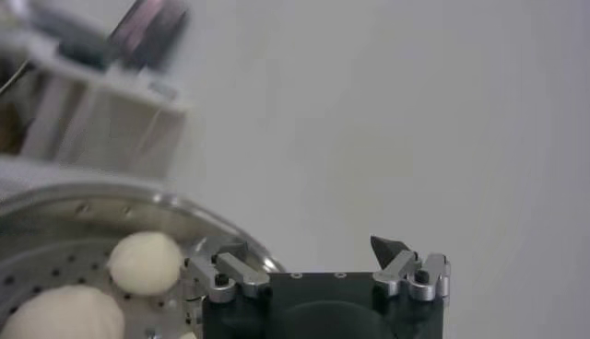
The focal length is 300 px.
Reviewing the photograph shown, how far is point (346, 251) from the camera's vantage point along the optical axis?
0.54m

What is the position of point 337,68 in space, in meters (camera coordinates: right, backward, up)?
(0.082, -0.613, 0.215)

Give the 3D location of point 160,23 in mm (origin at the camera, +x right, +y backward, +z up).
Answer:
(-450, -992, 500)

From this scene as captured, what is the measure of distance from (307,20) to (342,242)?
49.0 cm

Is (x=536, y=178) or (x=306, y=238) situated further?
(x=306, y=238)

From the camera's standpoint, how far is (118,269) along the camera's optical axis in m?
0.31

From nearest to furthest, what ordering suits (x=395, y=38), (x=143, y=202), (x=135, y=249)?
(x=135, y=249), (x=143, y=202), (x=395, y=38)

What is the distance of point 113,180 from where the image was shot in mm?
759

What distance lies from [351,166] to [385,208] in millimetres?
103

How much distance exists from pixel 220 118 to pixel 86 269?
54.3 cm

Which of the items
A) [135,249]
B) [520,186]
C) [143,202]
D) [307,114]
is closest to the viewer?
[135,249]

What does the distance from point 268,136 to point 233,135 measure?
0.11m

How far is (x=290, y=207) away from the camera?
62.5 centimetres

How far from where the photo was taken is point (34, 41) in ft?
2.16

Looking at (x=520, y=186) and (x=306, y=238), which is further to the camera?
(x=306, y=238)

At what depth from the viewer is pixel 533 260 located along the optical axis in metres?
0.38

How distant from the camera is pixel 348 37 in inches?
23.87

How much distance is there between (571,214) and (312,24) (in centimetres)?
57.4

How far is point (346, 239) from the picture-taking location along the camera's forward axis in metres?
0.55

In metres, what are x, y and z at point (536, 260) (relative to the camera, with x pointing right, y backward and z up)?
(0.297, -0.374, -0.106)

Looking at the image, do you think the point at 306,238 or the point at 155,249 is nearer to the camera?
the point at 155,249

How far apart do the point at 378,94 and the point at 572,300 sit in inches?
15.49

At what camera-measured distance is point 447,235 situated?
0.44 meters
